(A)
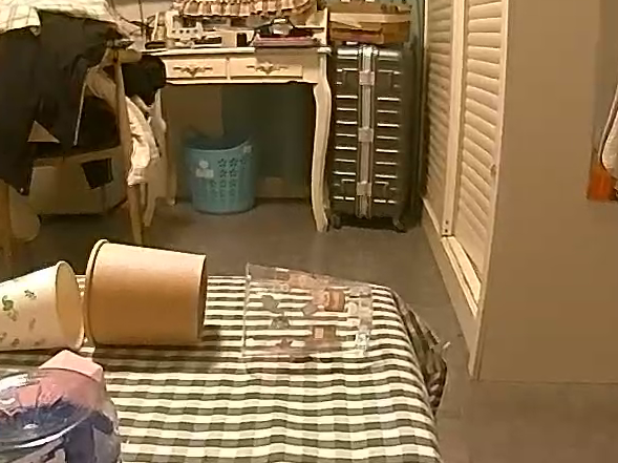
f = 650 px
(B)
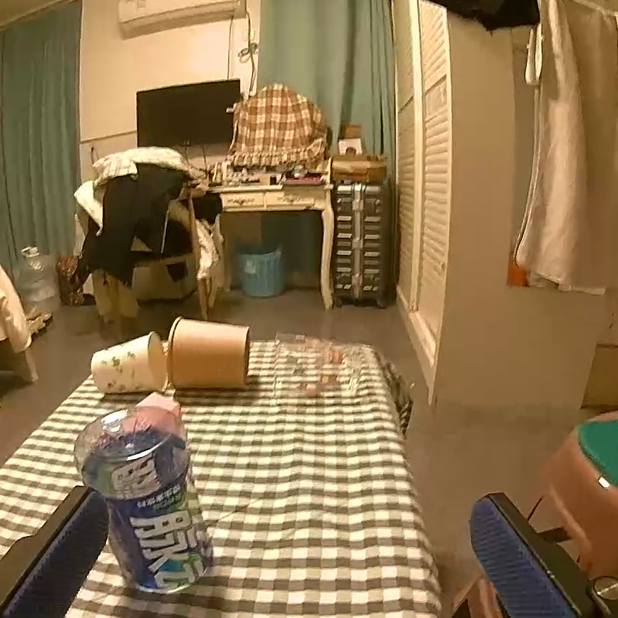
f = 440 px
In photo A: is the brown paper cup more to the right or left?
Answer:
Left
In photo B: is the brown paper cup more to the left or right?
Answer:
Left
